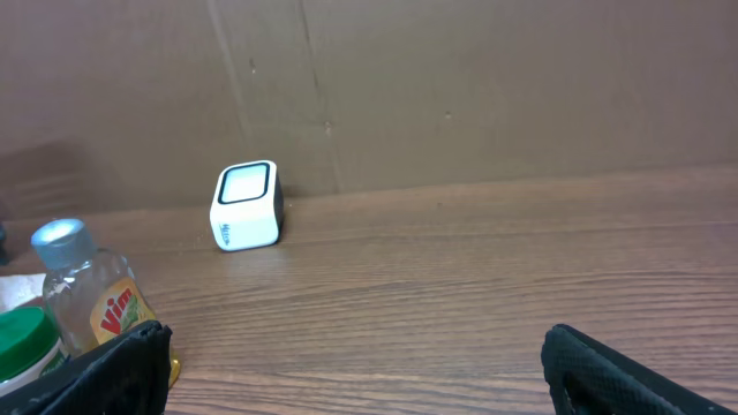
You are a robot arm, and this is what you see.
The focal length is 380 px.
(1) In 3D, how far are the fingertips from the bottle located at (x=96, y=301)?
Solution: 26.3cm
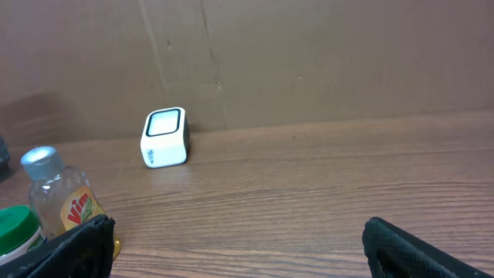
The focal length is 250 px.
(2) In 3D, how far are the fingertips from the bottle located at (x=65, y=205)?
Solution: 26.3cm
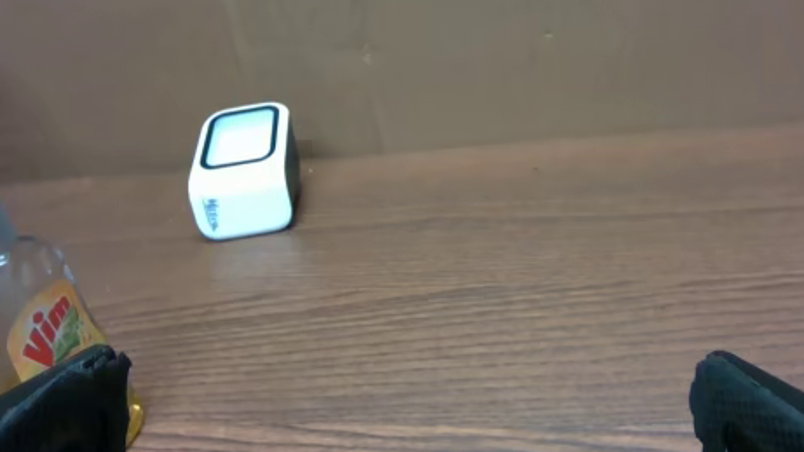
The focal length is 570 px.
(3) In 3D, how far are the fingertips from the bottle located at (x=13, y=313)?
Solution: 26.3cm
